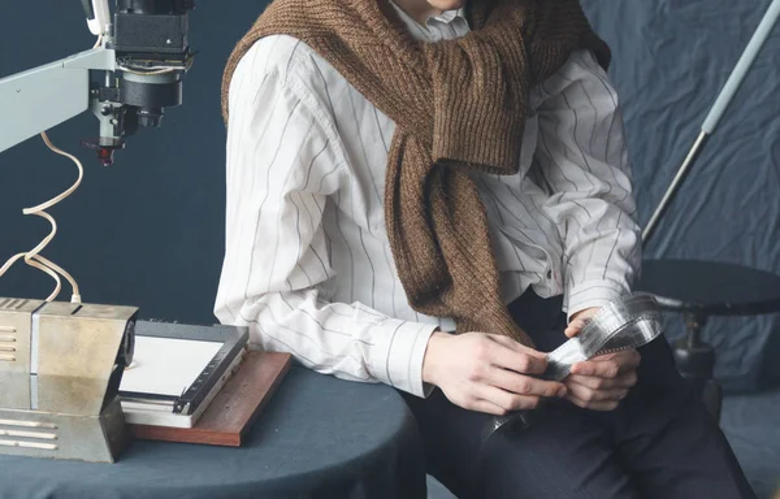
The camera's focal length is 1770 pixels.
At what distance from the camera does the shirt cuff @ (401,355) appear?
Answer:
7 ft
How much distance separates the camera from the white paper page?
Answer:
7 ft
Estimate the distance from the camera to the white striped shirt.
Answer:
8 ft
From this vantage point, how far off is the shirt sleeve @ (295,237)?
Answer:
7 ft
